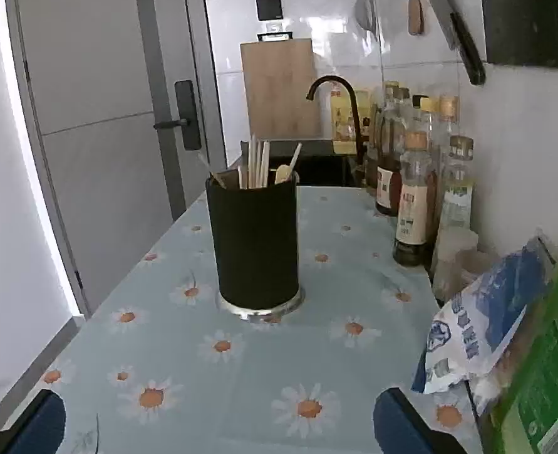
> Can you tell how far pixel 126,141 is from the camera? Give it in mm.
Roughly 1507 millimeters from the viewpoint.
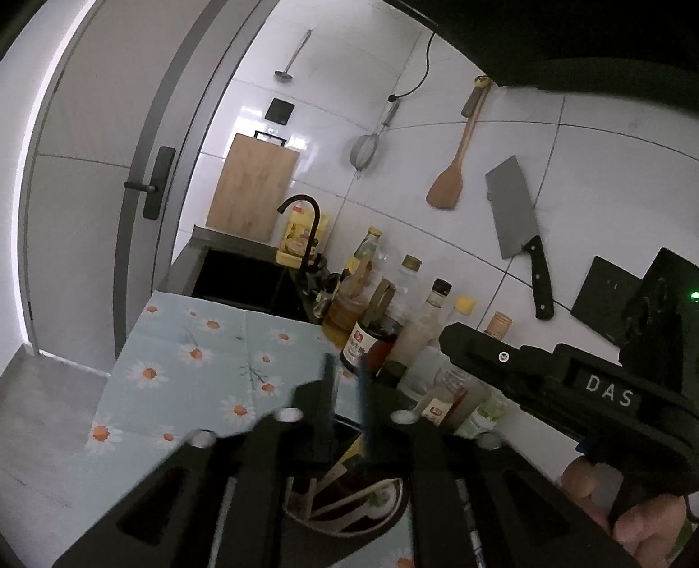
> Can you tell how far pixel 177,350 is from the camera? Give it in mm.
Roughly 391 millimeters from the viewpoint.
